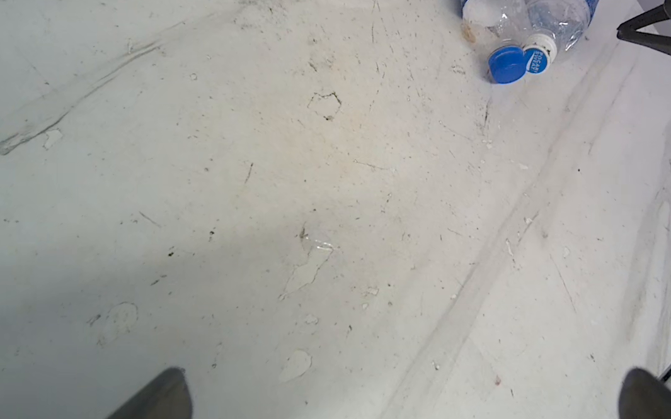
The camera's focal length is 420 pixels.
Q: At what distance from the camera does the white-capped bottle near column 565, row 4 appear? No need to be exact. Say it as you would aloud.
A: Fourteen inches.
Q: Could you check which is nearer to the camera, the spot at pixel column 328, row 402 or the spot at pixel column 264, row 115?
A: The spot at pixel column 328, row 402.
Q: Please verify whether the lens is less than 30 inches from the spot at pixel column 646, row 304. True or false?
A: True.
Q: Along the viewing direction, how far away is the spot at pixel column 512, row 254? No need to be exact. Say it as you would aloud.
A: Twelve inches.
